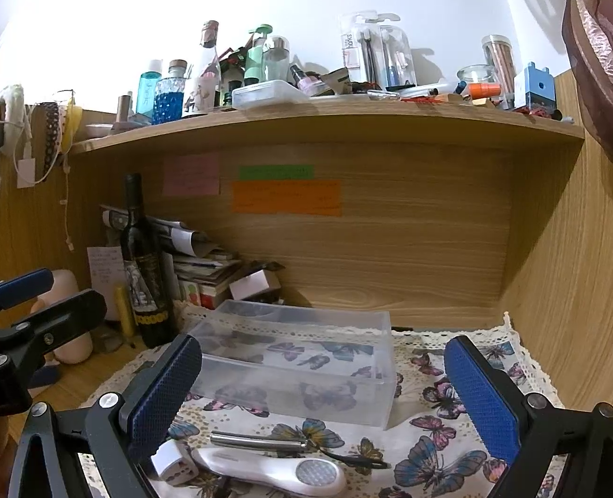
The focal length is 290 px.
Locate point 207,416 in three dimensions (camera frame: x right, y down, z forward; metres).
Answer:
(-0.119, 0.195, 0.287)

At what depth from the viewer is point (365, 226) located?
1.653 ft

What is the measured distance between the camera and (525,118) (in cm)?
22.0

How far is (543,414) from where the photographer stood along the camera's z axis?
4.9 cm

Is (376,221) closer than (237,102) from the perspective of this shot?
No

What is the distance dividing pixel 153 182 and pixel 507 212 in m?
0.725

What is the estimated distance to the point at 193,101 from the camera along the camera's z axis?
1.079 ft

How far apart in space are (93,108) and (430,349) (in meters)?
1.017

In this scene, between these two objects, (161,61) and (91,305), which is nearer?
(91,305)

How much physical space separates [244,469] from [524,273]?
0.468 meters

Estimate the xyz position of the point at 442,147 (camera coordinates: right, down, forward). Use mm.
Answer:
(231, -177, 438)

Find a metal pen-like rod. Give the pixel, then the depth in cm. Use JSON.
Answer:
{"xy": [259, 441], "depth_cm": 25.3}

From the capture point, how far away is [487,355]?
372 mm

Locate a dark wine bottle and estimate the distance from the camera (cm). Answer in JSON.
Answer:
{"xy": [143, 266], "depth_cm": 40.4}

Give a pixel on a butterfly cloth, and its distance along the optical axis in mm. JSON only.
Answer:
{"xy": [438, 460], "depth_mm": 215}

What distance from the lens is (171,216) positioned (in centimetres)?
58.6

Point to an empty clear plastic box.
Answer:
[301, 365]

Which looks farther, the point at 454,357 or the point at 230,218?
the point at 230,218

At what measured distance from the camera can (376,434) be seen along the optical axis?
26.5cm

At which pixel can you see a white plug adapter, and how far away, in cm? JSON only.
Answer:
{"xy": [172, 461], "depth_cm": 18.9}

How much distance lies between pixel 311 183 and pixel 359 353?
0.980 feet

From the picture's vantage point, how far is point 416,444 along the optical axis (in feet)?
0.786
